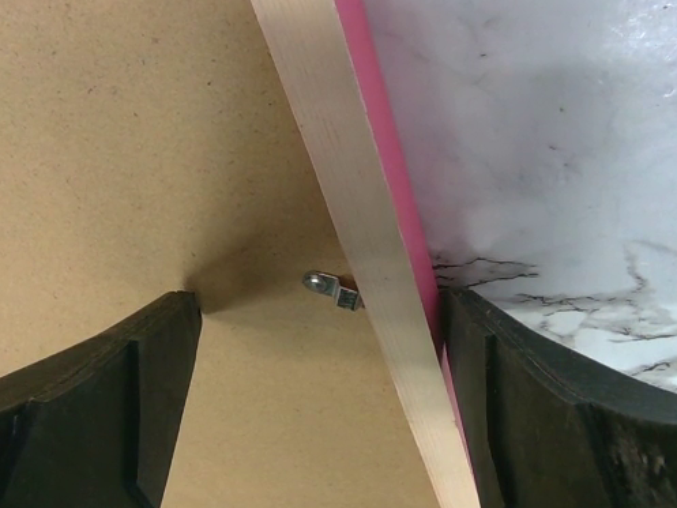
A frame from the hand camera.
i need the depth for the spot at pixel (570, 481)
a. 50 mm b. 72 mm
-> b.
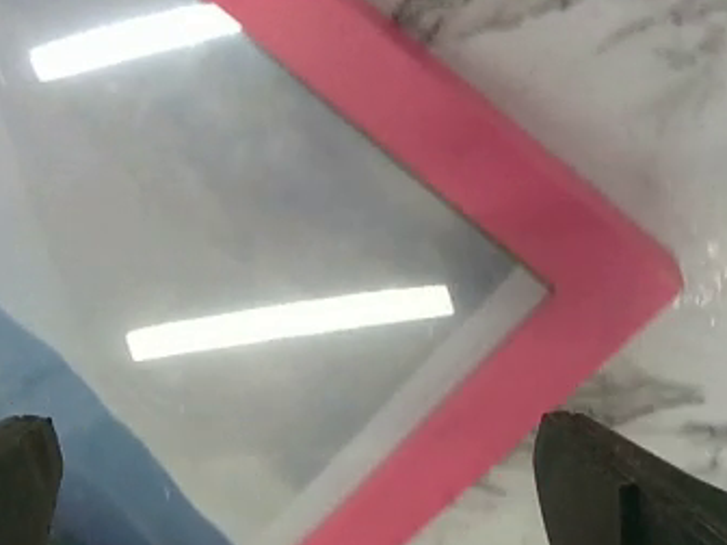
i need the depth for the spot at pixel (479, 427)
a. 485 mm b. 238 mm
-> b.
